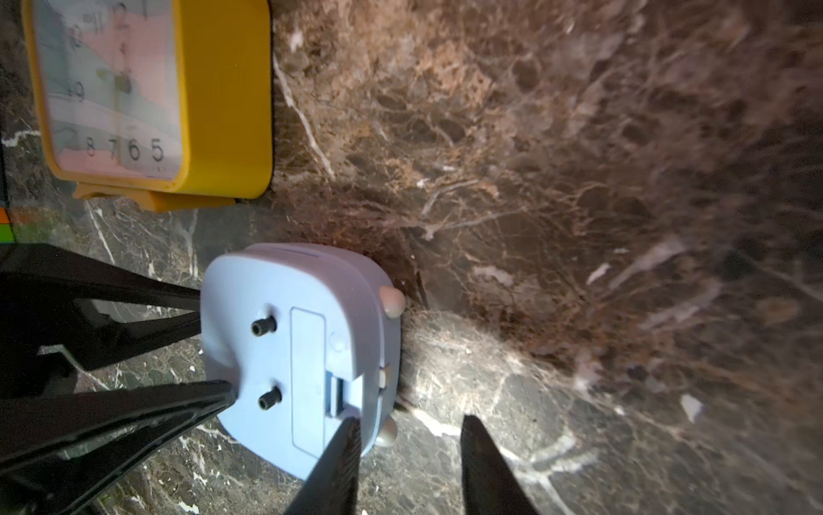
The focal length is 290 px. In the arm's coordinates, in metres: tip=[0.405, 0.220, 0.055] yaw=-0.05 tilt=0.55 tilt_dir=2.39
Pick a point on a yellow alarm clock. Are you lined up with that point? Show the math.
Yellow alarm clock: pixel (152, 74)
Spot straight below the gripper: (446, 374)
Offset right in the image ≈ -0.141 m
Offset up in the image ≈ 0.130 m
Image right, in the arm's axes = (cos(yaw), sin(yaw)) = (cos(-0.05), sin(-0.05)) = (0.999, -0.050)
Image up, in the arm's axes = (-sin(yaw), cos(yaw)) = (0.050, 0.999)
Move = offset right × image right + offset up × image up = -0.141 × (0.999, -0.050) + 0.130 × (0.050, 0.999) = (-0.134, 0.137) m
New position = tip + move = (0.405, 0.220) + (-0.134, 0.137) = (0.271, 0.357) m
Length of the move = √((-0.134)² + 0.137²) = 0.192 m
Lined up (within 0.02 m)? 0.192 ≥ 0.02, so no
